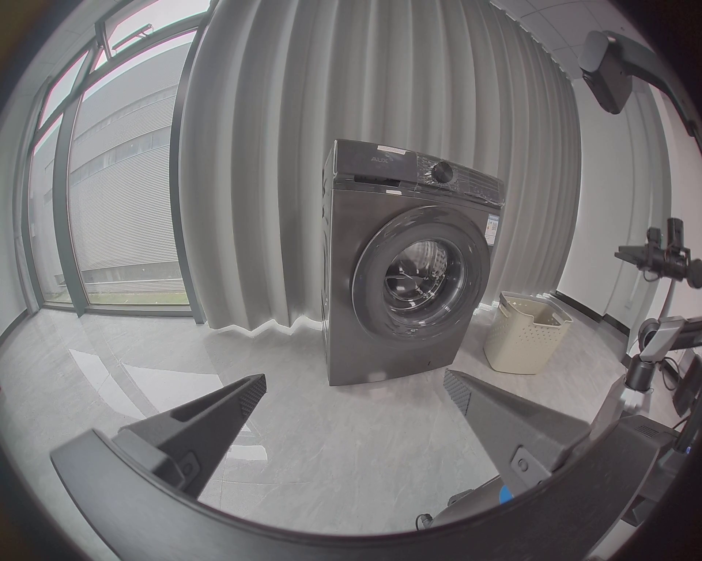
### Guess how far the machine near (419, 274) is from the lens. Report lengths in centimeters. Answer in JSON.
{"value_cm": 65.1}

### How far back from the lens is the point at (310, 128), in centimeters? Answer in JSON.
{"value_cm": 68.5}

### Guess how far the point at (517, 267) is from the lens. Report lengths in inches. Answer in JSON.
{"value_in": 49.5}

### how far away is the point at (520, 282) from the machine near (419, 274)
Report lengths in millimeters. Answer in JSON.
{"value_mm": 1430}

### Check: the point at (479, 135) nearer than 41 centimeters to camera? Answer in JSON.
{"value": false}

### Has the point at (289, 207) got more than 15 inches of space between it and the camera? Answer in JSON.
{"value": true}

